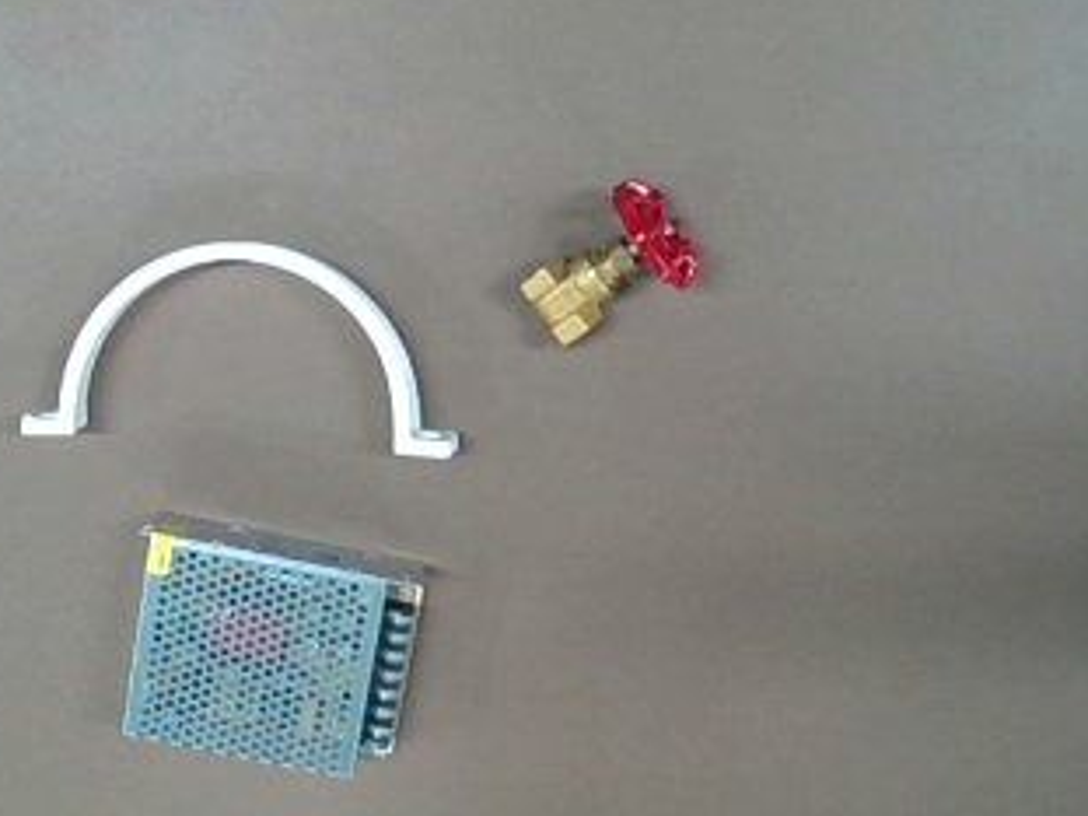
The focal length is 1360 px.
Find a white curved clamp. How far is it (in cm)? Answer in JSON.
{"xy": [50, 425], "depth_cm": 61.9}
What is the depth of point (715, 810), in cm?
65.5
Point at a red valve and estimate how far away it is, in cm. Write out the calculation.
Location: (655, 232)
Edges: (620, 184), (688, 282)
Apparent size = √((688 - 620)² + (282 - 184)²) = 119 px
Physical size ≈ 5.0 cm
Distance = focal length · physical size / apparent size = 1360 · 5.0 / 119 = 57.1 cm
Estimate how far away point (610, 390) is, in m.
0.623
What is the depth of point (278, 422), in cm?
63.7
